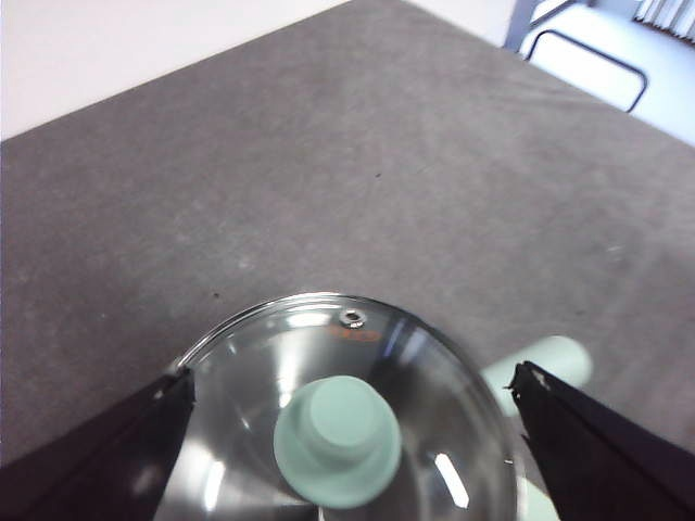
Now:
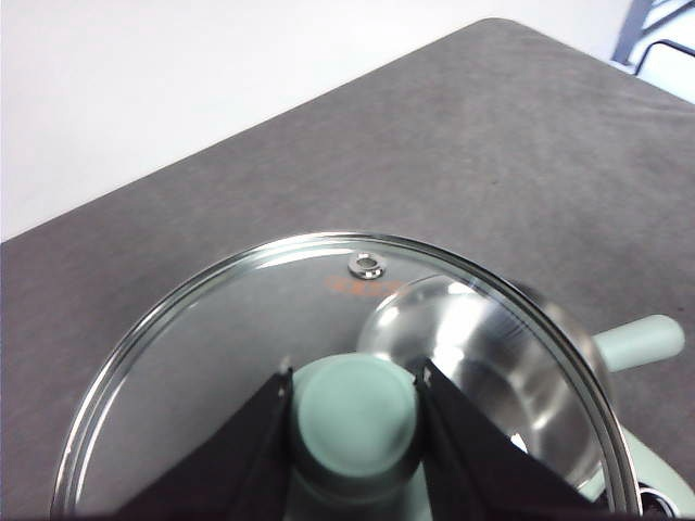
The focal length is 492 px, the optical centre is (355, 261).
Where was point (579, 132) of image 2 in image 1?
[469, 119]
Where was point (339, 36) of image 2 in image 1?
[191, 0]
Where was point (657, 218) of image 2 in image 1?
[551, 211]
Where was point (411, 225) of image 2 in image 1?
[279, 227]
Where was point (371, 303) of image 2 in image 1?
moved
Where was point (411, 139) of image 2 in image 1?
[282, 125]
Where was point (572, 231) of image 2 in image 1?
[463, 229]
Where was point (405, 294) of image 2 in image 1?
moved
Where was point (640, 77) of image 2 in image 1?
[529, 62]
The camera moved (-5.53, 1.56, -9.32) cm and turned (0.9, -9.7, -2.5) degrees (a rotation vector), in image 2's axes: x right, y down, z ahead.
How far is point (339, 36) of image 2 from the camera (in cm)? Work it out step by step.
In image 1: (191, 0)
Lens distortion: small
Corrected for the turn = (191, 0) rotated by (-0.9, 9.7, 2.5) degrees = (291, 15)
Shift in x = 291 - 339 = -48 px
Pixels from centre = 291 - 355 = -64 px
Depth = (focal length × move right - pixels from centre × move ahead) / shift = (492 × (-5.53) - (-64) × (-9.32)) / (-48) = (-2720.76 - 596.48) / (-48) = -3317.24 / (-48) = 69.1 cm
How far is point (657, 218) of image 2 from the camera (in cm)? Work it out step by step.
In image 1: (551, 211)
Lens distortion: small
Corrected for the turn = (551, 211) rotated by (-0.9, 9.7, 2.5) degrees = (657, 226)
Shift in y = 226 - 218 = 8 px, too small to triangulate
Estimated depth ≈ 59.2 cm
